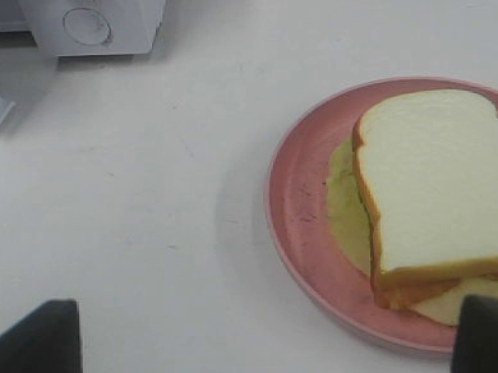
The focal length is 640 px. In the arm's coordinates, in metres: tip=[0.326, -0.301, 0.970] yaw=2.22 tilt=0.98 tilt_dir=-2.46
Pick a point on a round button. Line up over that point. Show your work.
Round button: pixel (86, 24)
Where the gripper would land: below the image
Error right in the image ≈ -0.145 m
Error up in the image ≈ 0.345 m
Image right, in the arm's axes = (cos(yaw), sin(yaw)) = (cos(2.22), sin(2.22)) = (-0.605, 0.797)
Image up, in the arm's axes = (-sin(yaw), cos(yaw)) = (-0.797, -0.605)
Move = error right × image right + error up × image up = -0.145 × (-0.605, 0.797) + 0.345 × (-0.797, -0.605) = (-0.187, -0.324) m
New position = tip + move = (0.326, -0.301) + (-0.187, -0.324) = (0.139, -0.625) m
Length of the move = √((-0.187)² + (-0.324)²) = 0.374 m
Lined up before the move (within 0.02 m)? 0.374 ≥ 0.02, so no
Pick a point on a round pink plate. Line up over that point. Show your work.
Round pink plate: pixel (316, 263)
Where the gripper would land: below the image
Error right in the image ≈ 0.024 m
Error up in the image ≈ 0.136 m
Image right, in the arm's axes = (cos(yaw), sin(yaw)) = (cos(2.22), sin(2.22)) = (-0.605, 0.797)
Image up, in the arm's axes = (-sin(yaw), cos(yaw)) = (-0.797, -0.605)
Move = error right × image right + error up × image up = 0.024 × (-0.605, 0.797) + 0.136 × (-0.797, -0.605) = (-0.123, -0.063) m
New position = tip + move = (0.326, -0.301) + (-0.123, -0.063) = (0.203, -0.364) m
Length of the move = √((-0.123)² + (-0.063)²) = 0.138 m
Lined up before the move (within 0.02 m)? 0.138 ≥ 0.02, so no
